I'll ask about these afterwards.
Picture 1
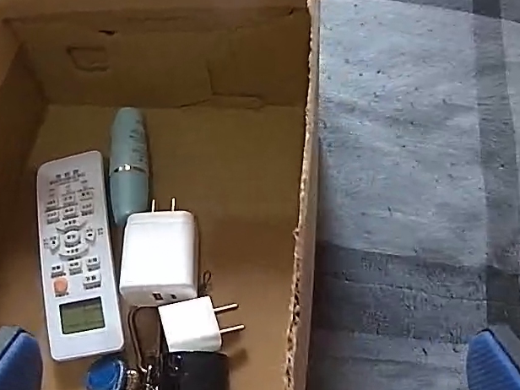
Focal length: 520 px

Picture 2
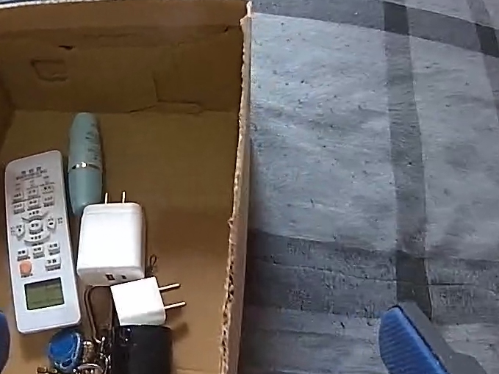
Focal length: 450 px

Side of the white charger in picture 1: left.
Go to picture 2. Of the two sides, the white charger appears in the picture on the left.
